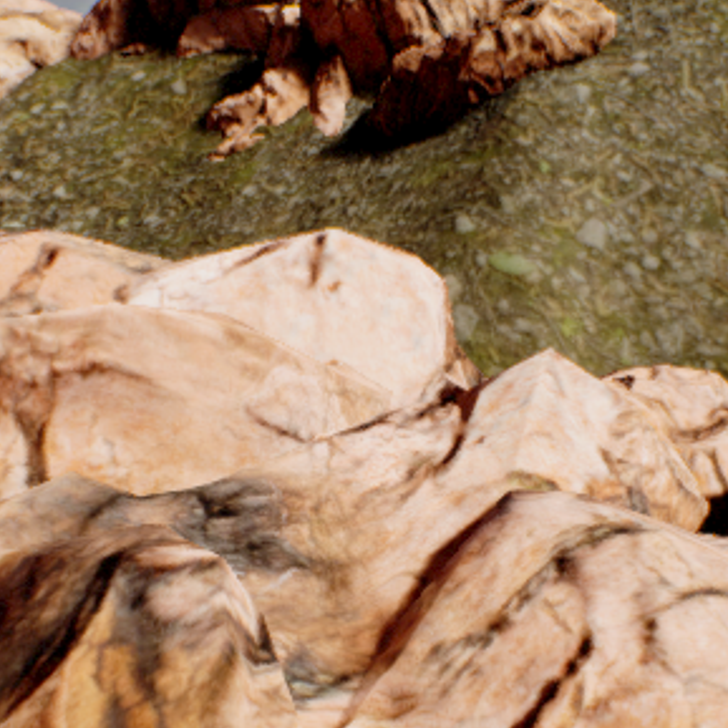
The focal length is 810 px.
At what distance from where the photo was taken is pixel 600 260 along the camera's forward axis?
29.2 meters

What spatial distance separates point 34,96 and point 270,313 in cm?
4704

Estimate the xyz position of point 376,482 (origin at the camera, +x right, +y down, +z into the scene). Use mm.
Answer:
(178, 1576, 10224)

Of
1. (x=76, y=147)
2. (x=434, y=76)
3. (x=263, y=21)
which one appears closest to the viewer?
(x=434, y=76)

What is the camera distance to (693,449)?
54.3ft

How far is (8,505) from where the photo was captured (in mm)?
8682

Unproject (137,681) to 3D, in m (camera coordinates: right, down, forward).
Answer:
(-1.71, 2.42, 5.83)

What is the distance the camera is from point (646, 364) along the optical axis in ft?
85.2

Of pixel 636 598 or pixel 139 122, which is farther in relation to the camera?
pixel 139 122

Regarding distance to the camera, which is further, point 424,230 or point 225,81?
point 225,81

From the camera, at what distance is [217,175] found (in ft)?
140

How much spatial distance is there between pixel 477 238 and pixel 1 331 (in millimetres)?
22418

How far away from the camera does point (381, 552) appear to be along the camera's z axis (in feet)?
29.7

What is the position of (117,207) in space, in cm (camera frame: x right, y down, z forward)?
(-1241, -747, 4317)

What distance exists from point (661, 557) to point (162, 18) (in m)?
57.0

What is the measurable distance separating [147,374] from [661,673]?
662cm

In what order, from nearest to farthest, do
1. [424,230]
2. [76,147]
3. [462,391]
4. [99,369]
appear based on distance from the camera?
[99,369], [462,391], [424,230], [76,147]

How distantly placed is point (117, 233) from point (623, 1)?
26725mm

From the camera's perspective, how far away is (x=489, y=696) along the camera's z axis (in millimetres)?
6400

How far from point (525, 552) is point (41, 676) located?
14.3ft

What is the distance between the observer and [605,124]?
113ft

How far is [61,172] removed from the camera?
154 feet

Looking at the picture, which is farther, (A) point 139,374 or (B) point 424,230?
(B) point 424,230
